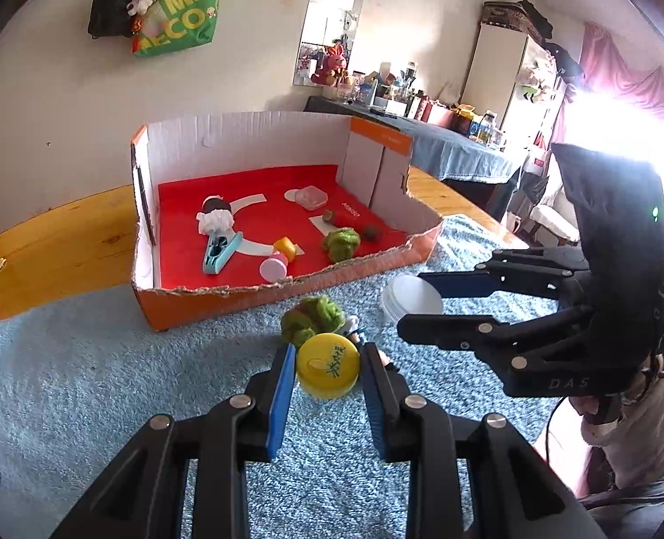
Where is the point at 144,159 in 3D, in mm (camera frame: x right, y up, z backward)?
(-191, 115, -219)

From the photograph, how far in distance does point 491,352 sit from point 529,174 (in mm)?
2768

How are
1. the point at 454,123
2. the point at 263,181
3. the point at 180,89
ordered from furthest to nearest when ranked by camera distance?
the point at 454,123, the point at 180,89, the point at 263,181

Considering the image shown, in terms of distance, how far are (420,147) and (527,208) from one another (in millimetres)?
2018

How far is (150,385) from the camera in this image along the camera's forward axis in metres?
0.142

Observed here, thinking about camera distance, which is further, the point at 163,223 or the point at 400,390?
the point at 163,223

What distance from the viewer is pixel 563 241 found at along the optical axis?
1.746m

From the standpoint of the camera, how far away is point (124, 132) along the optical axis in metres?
0.836

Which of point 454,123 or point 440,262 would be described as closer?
point 440,262

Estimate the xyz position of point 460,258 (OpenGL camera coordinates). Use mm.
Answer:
(162, 15, -322)

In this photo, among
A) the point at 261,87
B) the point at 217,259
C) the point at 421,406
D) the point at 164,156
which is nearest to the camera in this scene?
the point at 421,406

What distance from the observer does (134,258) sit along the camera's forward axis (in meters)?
0.157

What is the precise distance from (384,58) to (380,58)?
3.5 cm

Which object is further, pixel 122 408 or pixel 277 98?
pixel 277 98

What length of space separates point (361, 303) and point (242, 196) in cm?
21.5

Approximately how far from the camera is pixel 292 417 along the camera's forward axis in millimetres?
151

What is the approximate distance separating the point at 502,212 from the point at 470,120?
70.9cm

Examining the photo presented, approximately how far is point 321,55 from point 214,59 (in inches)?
22.25

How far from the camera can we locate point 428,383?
0.187 m

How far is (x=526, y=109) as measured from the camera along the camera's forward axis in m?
1.435

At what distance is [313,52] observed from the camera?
3.640 ft

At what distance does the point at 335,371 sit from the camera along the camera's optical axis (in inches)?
4.52

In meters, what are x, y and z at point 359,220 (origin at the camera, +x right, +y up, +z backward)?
(0.033, 0.059, -0.331)
